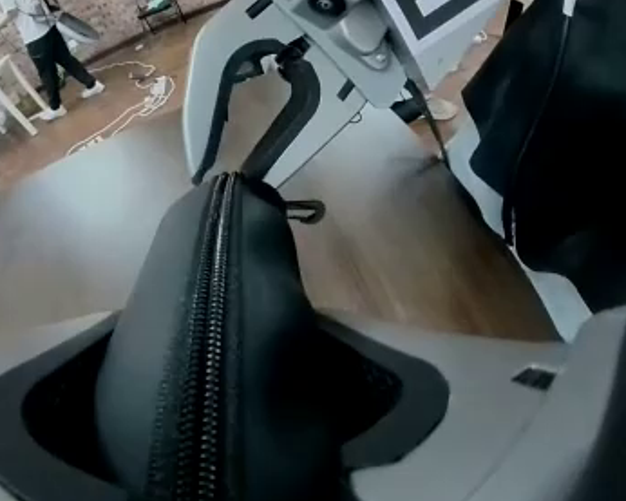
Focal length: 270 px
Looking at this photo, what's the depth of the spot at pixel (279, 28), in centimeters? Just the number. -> 11.4
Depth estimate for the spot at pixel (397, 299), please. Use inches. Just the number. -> 12.7
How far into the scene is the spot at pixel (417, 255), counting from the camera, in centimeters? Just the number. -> 33.7
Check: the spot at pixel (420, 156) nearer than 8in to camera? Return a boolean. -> false
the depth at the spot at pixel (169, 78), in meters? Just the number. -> 1.775
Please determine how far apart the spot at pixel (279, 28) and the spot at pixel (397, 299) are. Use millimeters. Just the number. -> 287
